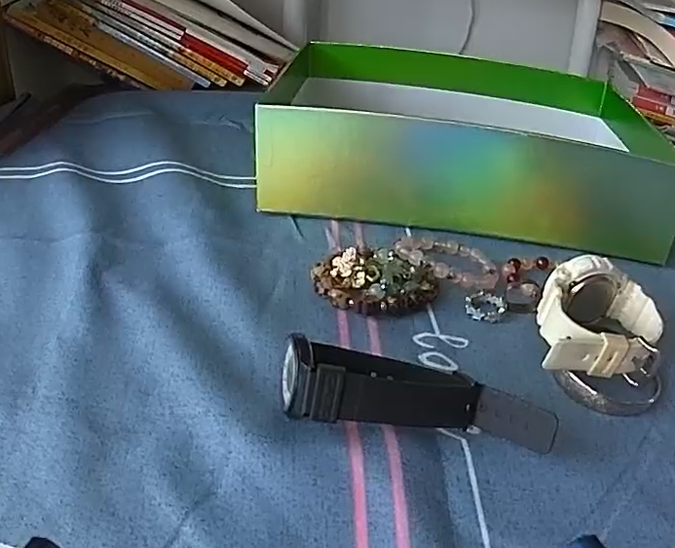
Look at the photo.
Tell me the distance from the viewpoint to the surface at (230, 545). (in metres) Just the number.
0.185
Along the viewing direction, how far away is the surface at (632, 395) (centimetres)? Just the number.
25.8
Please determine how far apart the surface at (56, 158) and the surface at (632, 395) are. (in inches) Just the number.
17.7
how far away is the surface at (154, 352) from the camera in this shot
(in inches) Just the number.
10.4
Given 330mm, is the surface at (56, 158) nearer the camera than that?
no
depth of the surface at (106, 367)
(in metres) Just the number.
0.257
